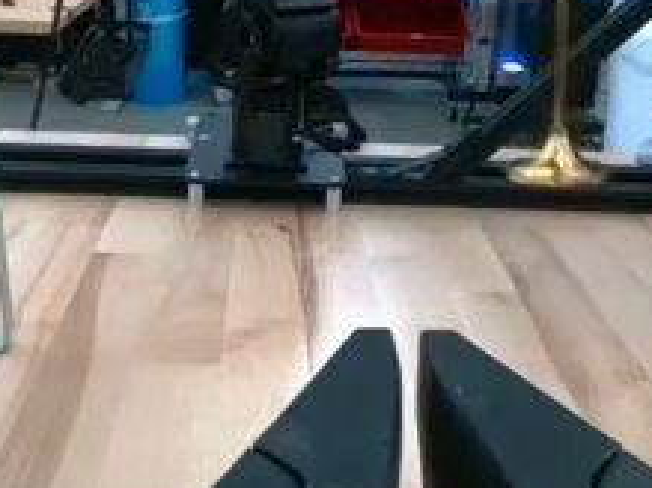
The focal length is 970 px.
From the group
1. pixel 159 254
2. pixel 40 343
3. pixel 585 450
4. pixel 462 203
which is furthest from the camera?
pixel 462 203

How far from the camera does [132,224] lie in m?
0.69

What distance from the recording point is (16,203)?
2.360ft

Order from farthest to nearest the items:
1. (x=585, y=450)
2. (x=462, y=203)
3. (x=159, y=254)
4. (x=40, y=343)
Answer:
(x=462, y=203), (x=159, y=254), (x=40, y=343), (x=585, y=450)

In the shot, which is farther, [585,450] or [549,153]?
[549,153]

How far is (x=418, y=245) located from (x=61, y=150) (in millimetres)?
304

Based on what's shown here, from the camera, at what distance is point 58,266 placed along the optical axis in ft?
2.03

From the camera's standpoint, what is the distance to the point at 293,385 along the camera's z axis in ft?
1.63

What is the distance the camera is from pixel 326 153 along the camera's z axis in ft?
2.59

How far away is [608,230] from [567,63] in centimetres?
13.8

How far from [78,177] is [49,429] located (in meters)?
0.34

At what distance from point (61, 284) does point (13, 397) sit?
136 millimetres

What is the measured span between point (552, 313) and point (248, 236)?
0.723 feet

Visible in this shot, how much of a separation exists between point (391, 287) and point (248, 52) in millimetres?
217

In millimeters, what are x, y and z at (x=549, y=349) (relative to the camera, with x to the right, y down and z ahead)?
(127, 60, 549)

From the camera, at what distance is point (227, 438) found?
44.5cm

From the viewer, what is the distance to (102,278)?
60.2 cm

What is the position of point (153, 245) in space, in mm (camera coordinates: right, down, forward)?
(-118, 1, 659)

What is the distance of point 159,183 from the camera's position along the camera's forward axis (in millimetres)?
756

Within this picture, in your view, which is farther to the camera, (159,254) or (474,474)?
(159,254)

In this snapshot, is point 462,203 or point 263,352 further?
point 462,203

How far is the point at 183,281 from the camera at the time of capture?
23.97 inches

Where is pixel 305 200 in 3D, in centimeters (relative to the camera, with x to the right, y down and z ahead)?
(-1.7, -3.4, 76.1)
